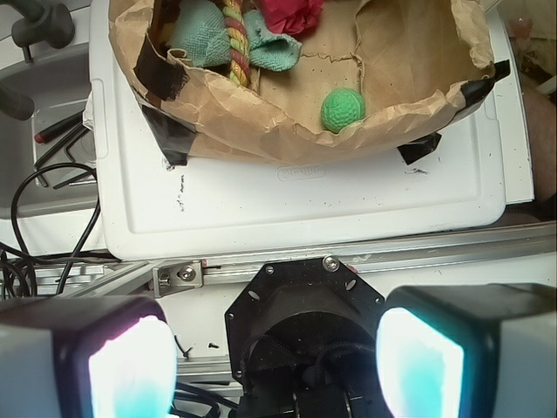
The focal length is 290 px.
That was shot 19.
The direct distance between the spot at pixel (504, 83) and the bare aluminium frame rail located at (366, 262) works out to 0.243 metres.
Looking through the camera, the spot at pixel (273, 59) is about 0.261 metres away.
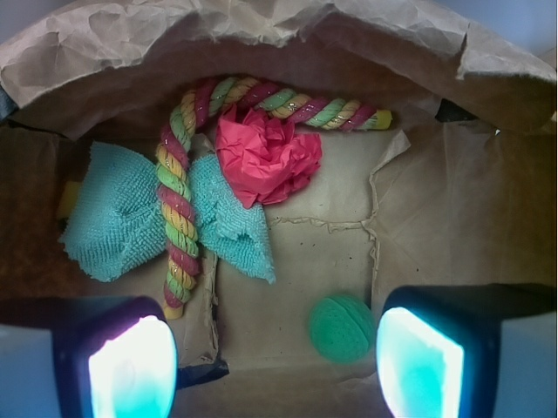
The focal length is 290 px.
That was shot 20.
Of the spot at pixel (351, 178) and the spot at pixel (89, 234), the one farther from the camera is the spot at pixel (351, 178).
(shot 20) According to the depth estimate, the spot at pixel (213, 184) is 0.166 metres from the camera.
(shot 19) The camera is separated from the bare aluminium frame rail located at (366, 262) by 0.292 metres.
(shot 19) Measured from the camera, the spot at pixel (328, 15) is 0.276 metres away.
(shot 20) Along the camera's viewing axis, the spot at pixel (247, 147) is 0.156 metres out.
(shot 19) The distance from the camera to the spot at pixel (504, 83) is 0.282 metres.
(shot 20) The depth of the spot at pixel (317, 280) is 0.180 metres.
